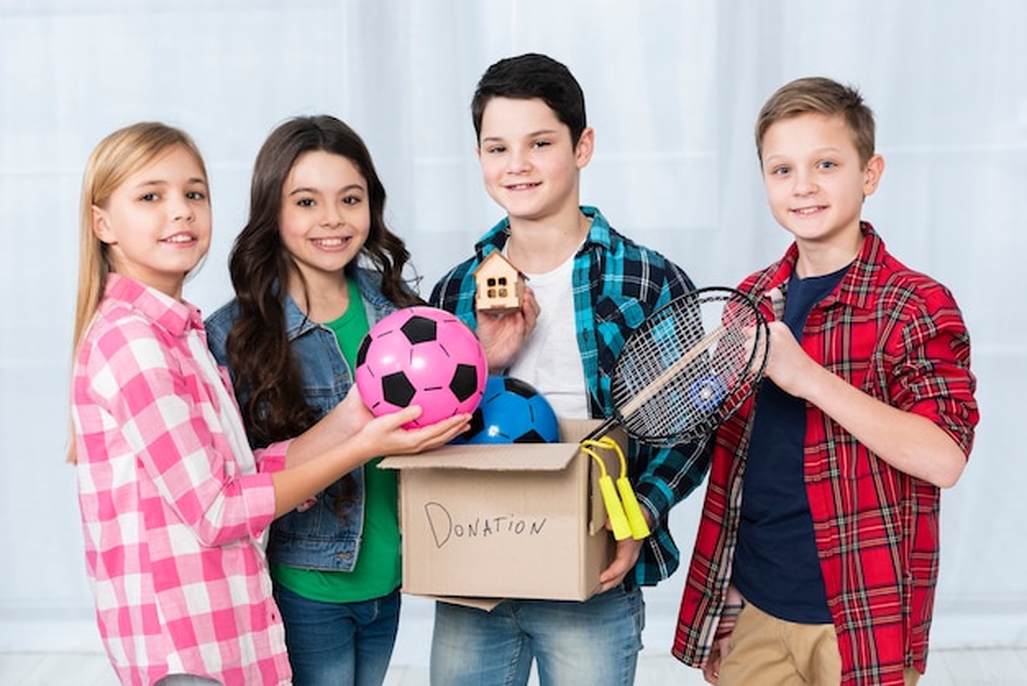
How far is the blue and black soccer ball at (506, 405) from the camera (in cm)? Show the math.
Edges: (453, 441), (559, 440)
True size ~ 16.0 cm
Apparent size = sqrt((559 - 453)**2 + (441 - 440)**2) = 106 px
Focal length ~ 1160 px
Distance from the camera = focal length * true size / apparent size = 1160 * 16.0 / 106 = 175.1 cm
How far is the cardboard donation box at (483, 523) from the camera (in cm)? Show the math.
Edges: (398, 513), (606, 515)
True size ~ 29.2 cm
Apparent size = sqrt((606 - 398)**2 + (515 - 513)**2) = 208 px
Distance from the camera = focal length * true size / apparent size = 1160 * 29.2 / 208 = 162.8 cm
